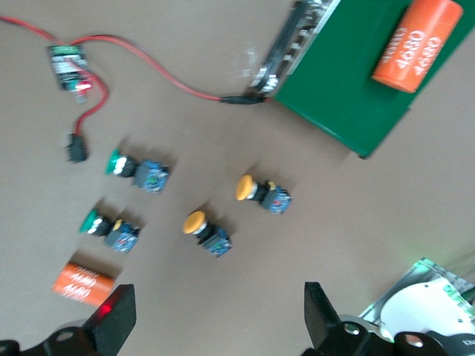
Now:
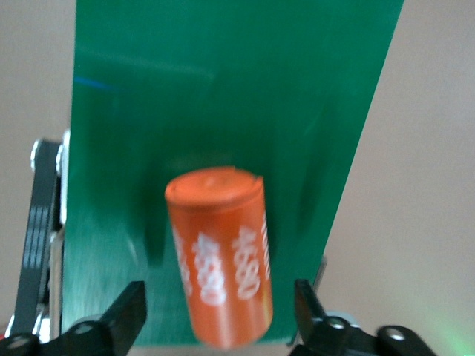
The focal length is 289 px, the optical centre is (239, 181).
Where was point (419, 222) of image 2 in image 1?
[444, 141]
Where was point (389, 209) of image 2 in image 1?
[432, 123]
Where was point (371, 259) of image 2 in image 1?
[407, 153]
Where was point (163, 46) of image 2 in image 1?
out of view
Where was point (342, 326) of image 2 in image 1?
on the gripper
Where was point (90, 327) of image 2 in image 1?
on the gripper
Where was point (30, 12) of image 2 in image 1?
out of view
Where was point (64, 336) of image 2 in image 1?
on the gripper
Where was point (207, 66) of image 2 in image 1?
out of view
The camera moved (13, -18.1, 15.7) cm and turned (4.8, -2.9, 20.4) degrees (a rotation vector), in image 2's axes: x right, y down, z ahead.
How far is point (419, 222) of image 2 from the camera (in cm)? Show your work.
Match in image 1: (444, 141)
Lens distortion: small
With the camera's turn undone = (444, 141) rotated by (-4.8, 2.9, -20.4) degrees = (439, 91)
Shift in y = 91 - 222 = -131 px
Pixels from centre = 91 - 181 = -90 px
Depth = (focal length × move down - pixels from centre × move ahead) / shift = (289 × (-18.1) - (-90) × 15.7) / (-131) = (-5230.9 - (-1413)) / (-131) = -3817.9 / (-131) = 29.1 cm
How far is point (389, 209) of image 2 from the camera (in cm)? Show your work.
Match in image 1: (432, 123)
Lens distortion: small
With the camera's turn undone = (432, 123) rotated by (-4.8, 2.9, -20.4) degrees = (420, 79)
Shift in y = 79 - 209 = -130 px
Pixels from centre = 79 - 181 = -102 px
Depth = (focal length × move down - pixels from centre × move ahead) / shift = (289 × (-18.1) - (-102) × 15.7) / (-130) = (-5230.9 - (-1601.4)) / (-130) = -3629.5 / (-130) = 27.9 cm
